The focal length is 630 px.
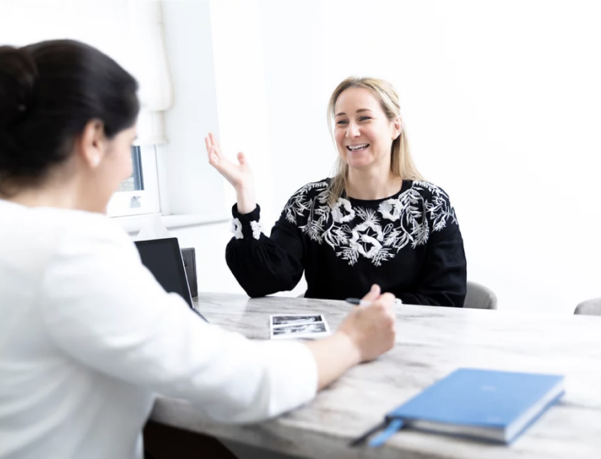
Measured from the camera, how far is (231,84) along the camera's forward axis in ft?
9.87

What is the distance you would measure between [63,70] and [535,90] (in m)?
2.40

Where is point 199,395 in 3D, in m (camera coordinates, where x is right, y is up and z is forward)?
(-0.14, -0.24, 0.90)

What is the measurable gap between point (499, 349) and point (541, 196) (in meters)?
1.78

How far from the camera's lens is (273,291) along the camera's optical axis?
2.04 m

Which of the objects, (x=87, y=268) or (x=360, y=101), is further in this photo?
(x=360, y=101)

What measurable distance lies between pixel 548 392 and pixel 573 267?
2.09 m

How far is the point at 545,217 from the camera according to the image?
2867 millimetres

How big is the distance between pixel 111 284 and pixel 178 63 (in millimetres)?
2364

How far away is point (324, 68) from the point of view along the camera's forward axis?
3.37 meters

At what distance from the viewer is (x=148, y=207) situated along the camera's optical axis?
3.07 m

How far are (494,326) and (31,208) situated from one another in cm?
103

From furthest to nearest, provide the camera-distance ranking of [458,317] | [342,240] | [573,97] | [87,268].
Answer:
1. [573,97]
2. [342,240]
3. [458,317]
4. [87,268]

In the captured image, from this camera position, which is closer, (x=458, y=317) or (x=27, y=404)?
(x=27, y=404)

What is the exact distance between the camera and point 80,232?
857 millimetres

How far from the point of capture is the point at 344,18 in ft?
10.8

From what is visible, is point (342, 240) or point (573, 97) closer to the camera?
point (342, 240)

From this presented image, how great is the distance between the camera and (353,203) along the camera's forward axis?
2.18 meters

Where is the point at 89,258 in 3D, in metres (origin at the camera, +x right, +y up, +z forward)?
(-0.28, -0.04, 0.85)

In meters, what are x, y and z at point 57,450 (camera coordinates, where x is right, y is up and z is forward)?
(-0.35, -0.32, 0.91)

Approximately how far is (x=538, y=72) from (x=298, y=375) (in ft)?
7.52

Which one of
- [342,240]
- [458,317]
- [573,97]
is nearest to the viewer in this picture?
[458,317]

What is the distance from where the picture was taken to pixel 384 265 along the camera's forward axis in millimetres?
2043
